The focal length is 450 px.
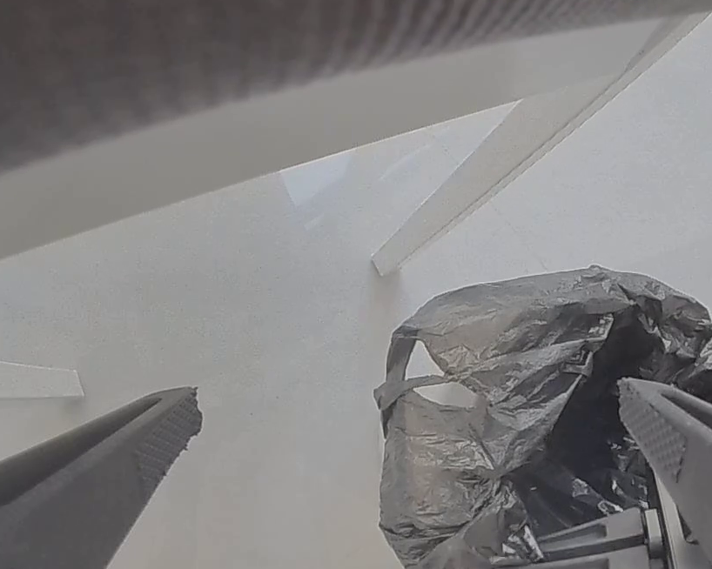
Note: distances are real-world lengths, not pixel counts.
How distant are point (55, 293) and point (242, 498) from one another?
0.834 feet

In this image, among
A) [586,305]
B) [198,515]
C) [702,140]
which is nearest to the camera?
[586,305]

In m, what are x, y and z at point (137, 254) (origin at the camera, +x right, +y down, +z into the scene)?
(-0.213, -0.022, 0.422)

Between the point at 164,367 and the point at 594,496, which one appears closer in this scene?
the point at 594,496

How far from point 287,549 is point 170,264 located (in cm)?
28.7

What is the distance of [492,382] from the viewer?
0.719ft

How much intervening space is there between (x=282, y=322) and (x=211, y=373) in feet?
0.268

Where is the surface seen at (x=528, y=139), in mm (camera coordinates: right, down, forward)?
(84, -68, 201)

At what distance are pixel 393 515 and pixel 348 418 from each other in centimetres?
22.9

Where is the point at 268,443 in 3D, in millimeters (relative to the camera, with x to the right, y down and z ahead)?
(-80, 148, 418)

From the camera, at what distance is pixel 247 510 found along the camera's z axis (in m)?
0.402

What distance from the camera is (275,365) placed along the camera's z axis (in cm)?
43.4

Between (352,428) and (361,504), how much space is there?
0.073 meters

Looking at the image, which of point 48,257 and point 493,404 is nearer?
point 493,404

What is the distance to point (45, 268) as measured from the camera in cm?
39.8

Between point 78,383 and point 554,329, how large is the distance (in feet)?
1.283

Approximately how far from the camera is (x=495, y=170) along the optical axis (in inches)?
9.21

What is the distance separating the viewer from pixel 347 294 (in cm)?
46.3

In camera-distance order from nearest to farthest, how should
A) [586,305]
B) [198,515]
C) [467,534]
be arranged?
1. [467,534]
2. [586,305]
3. [198,515]

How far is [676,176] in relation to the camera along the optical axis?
24.46 inches

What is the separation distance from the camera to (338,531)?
0.415 metres

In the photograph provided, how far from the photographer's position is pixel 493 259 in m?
0.511

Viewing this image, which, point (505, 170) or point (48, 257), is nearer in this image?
point (505, 170)
